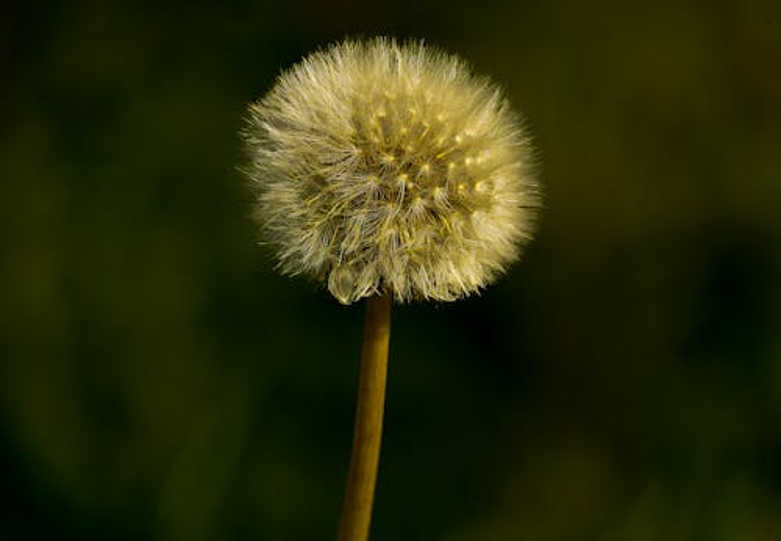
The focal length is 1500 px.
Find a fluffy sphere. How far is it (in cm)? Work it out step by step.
Position in the image: (391, 174)
Opposite edges: (247, 121), (531, 227)
Span in pixels = √((531 − 247)² + (227 − 121)²) = 303 px
True span ≈ 4.5 cm
Distance from the camera = focal length × true span / span in pixels = 1500 × 4.5 / 303 = 22.3 cm
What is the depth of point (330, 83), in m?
0.226
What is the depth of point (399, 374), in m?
0.293
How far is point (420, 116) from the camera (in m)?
0.221
